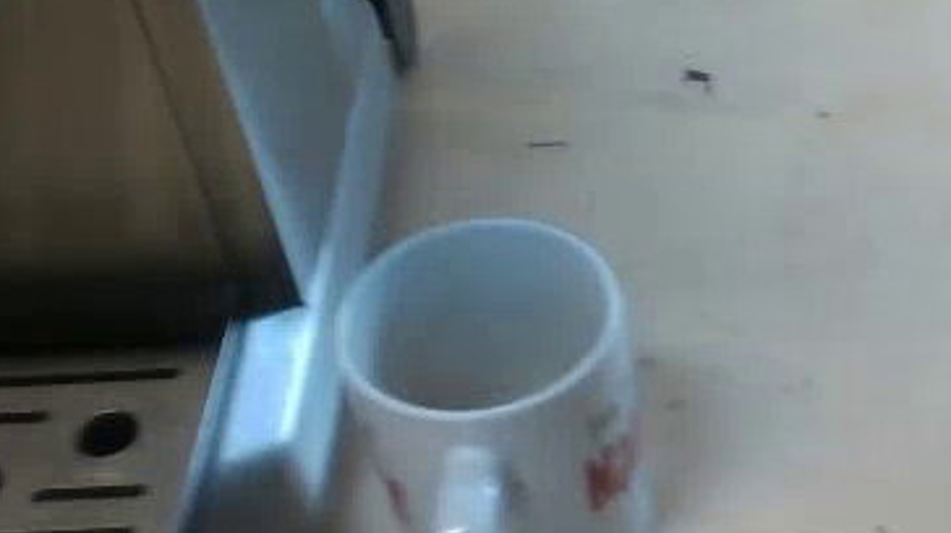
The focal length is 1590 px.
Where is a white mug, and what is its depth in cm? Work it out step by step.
Position in the image: (484, 335)
Edge pixels: (386, 486), (635, 398)
Apparent size = sqrt((635 - 386)**2 + (486 - 398)**2) = 264 px
True size ~ 7.7 cm
Depth = focal length * true size / apparent size = 1590 * 7.7 / 264 = 46.4 cm
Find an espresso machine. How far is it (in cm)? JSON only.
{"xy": [95, 111], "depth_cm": 46.8}
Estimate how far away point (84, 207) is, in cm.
49.4
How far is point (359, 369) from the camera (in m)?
0.450
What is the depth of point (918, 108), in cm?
65.6
